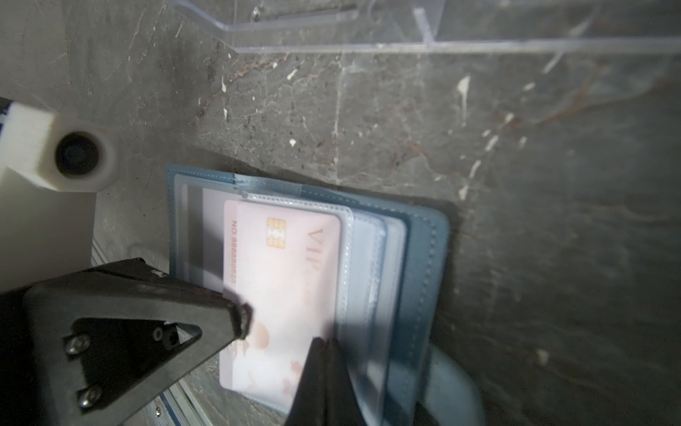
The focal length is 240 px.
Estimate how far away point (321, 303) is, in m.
0.090
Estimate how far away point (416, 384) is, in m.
0.078
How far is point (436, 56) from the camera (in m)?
0.068
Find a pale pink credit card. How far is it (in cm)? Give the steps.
Position in the image: (282, 243)
Opposite edges: (269, 405), (283, 207)
Size in pixels = √((283 − 269)² + (405 − 207)²) = 198 px
Actual size ≈ 8.5 cm
Distance = focal length × actual size / size in pixels = 240 × 8.5 / 198 = 10.3 cm
